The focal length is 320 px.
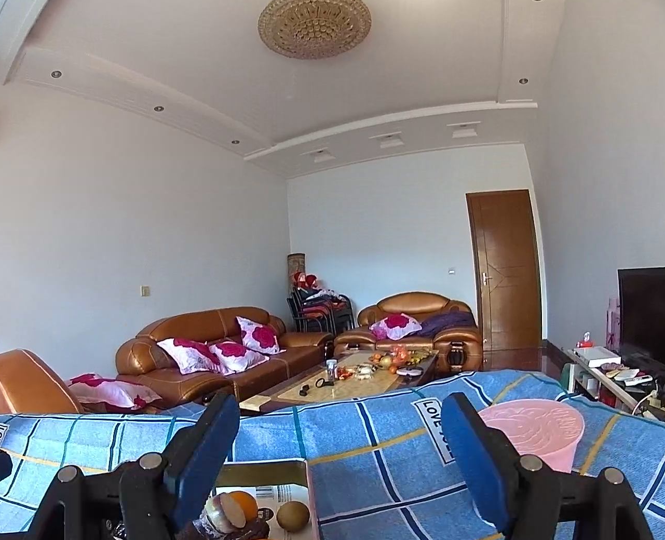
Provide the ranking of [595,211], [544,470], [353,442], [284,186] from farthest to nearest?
[284,186], [595,211], [353,442], [544,470]

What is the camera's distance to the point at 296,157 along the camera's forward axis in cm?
428.0

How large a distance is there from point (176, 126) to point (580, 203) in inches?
161.40

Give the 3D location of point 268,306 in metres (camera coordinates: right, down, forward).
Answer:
(-0.839, 0.471, 4.114)

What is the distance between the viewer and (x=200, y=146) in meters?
3.34

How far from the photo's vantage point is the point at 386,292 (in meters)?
4.30

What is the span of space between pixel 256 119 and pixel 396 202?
221.4 cm

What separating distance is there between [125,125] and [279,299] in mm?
2990

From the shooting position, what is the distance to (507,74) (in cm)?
238.0

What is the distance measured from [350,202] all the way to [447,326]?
2323mm

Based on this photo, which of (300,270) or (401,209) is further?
(300,270)

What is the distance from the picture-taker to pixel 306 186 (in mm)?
4892

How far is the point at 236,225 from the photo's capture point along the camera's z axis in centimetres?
381.6

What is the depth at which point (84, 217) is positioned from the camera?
198.8cm

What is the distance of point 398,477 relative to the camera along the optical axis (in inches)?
10.39

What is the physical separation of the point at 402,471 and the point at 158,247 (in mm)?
3002

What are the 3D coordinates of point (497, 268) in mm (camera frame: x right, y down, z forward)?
(2182, -67, 3853)

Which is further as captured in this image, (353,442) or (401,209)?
(401,209)

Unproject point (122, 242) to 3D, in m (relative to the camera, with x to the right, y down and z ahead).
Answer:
(-1.815, -0.297, 2.338)

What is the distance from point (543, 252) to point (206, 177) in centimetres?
430.9

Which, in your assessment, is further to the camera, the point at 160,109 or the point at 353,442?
the point at 160,109

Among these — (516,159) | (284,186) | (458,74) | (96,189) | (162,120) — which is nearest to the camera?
(96,189)

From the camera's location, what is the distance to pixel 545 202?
10.693ft
